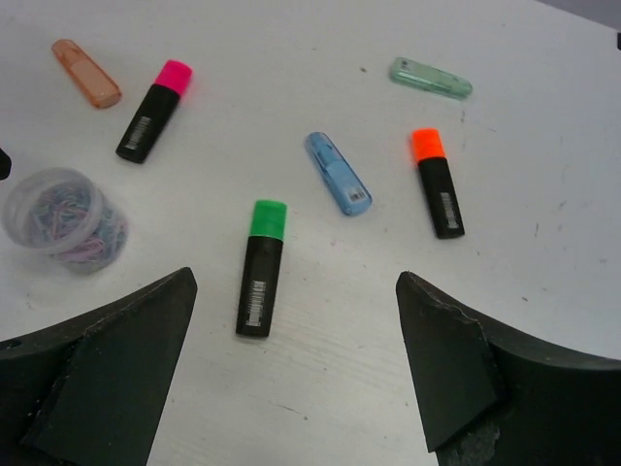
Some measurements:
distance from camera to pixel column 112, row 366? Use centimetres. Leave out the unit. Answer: 9.0
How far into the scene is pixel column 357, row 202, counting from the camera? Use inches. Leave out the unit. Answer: 12.3
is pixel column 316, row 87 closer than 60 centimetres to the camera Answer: yep
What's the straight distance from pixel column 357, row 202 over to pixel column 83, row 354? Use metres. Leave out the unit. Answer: 0.255
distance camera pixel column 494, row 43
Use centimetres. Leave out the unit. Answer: 42.9
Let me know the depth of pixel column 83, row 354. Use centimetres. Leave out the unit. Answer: 7.9
